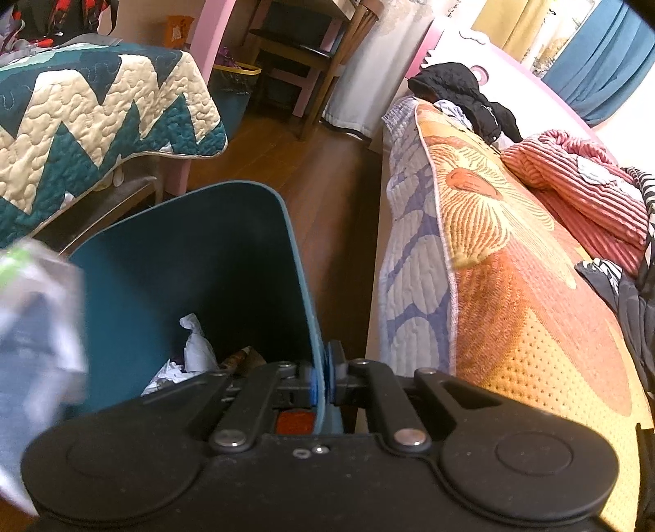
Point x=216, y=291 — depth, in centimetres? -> 27.0
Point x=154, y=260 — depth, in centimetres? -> 23.6
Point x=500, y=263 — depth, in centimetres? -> 18.8
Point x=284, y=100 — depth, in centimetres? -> 150.0
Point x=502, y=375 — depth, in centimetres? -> 13.4
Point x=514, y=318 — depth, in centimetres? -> 15.2
